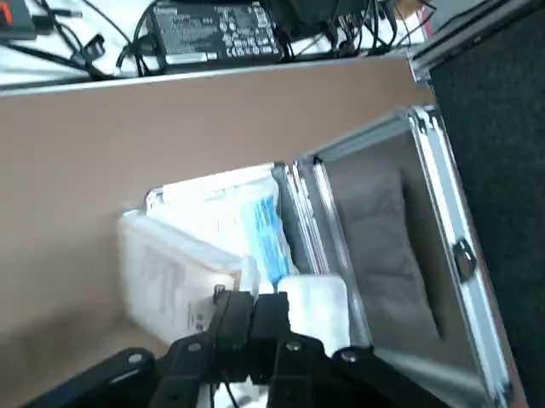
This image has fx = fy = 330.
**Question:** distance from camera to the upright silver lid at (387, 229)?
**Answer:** 317 millimetres.

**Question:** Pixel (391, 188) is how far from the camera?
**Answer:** 305 millimetres.

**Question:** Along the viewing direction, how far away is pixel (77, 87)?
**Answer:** 403 millimetres.

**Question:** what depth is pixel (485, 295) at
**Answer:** 252 millimetres.

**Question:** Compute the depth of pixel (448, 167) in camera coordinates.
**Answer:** 252 millimetres.

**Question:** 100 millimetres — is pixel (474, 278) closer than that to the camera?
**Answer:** No.

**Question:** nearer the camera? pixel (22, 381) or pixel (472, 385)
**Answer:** Pixel (472, 385).

